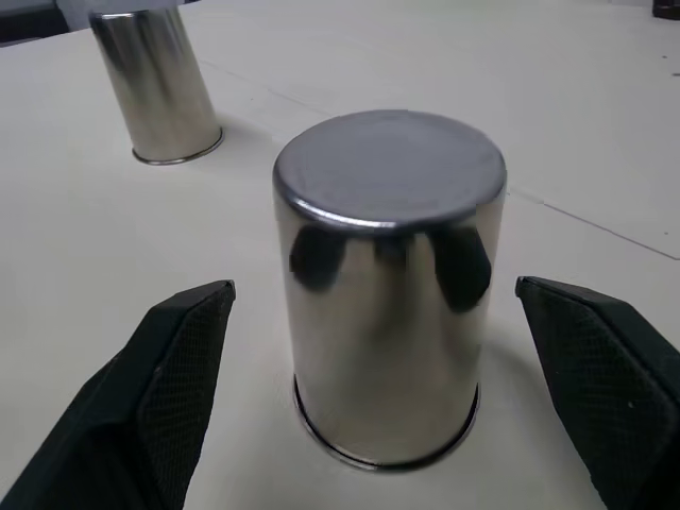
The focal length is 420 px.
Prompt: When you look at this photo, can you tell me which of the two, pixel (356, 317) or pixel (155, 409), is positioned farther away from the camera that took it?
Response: pixel (356, 317)

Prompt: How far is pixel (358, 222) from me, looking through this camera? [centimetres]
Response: 7.5 centimeters

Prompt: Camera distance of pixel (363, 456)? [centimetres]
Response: 11.4 centimeters

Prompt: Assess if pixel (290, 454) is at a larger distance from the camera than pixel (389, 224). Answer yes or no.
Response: yes

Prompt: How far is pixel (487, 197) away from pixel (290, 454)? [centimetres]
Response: 8.7 centimeters

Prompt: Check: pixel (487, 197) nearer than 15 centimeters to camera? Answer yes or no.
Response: yes

